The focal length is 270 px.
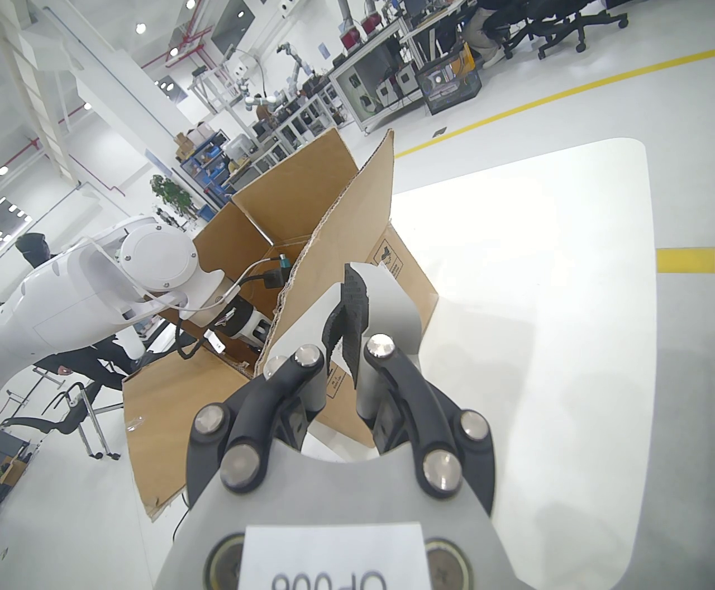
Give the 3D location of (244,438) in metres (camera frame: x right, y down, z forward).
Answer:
(-0.023, 0.034, 0.062)

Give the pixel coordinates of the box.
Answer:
[335, 223]

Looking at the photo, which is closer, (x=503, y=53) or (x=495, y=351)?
(x=495, y=351)

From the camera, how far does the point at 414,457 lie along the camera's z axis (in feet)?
0.20

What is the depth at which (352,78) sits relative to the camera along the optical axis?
11.707ft

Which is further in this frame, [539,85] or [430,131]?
[430,131]

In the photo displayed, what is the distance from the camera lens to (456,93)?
2.59m

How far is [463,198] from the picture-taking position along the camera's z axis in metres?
0.53

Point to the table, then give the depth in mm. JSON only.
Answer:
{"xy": [530, 252], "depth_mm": 378}

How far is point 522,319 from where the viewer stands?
1.090 feet

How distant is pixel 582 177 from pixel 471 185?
0.631 feet

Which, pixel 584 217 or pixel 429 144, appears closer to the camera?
pixel 584 217

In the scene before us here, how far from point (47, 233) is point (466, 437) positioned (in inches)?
292.00

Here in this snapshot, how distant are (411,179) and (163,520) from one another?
287.1 cm

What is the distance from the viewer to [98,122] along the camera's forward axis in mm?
4916

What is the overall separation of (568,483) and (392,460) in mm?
280

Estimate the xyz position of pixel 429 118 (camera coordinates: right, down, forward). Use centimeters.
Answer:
(96.9, -201.2, 297.9)

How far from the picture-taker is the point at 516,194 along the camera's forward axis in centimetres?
45.5

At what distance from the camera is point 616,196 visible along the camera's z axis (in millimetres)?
340
